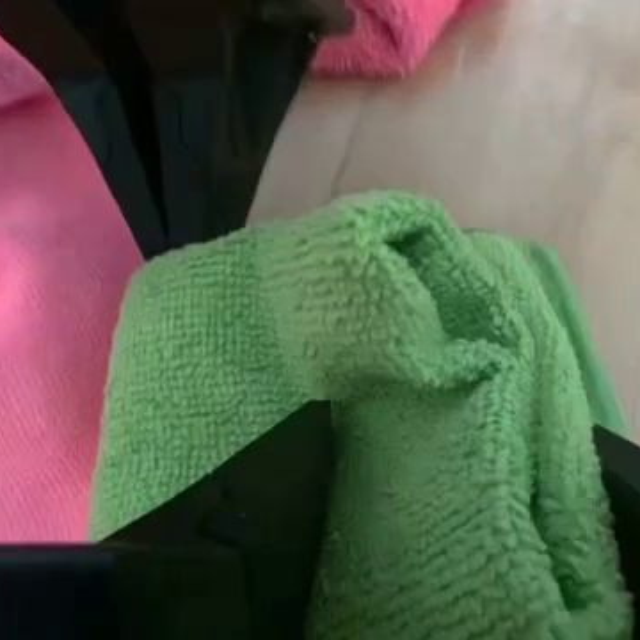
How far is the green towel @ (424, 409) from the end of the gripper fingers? approximately 21 millimetres
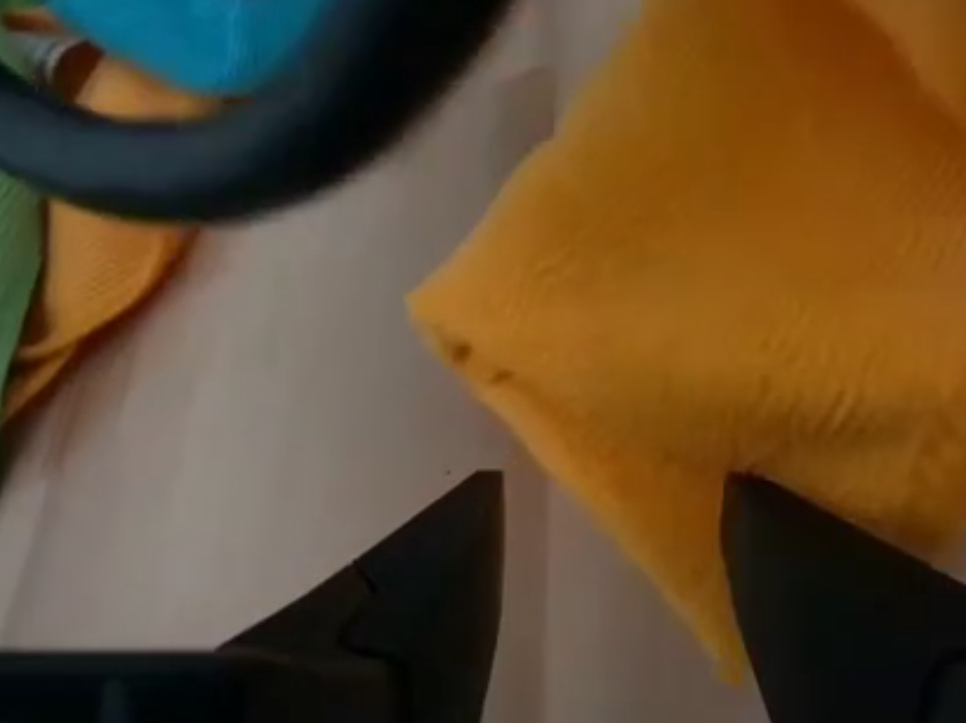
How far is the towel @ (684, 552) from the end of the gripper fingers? approximately 15 millimetres
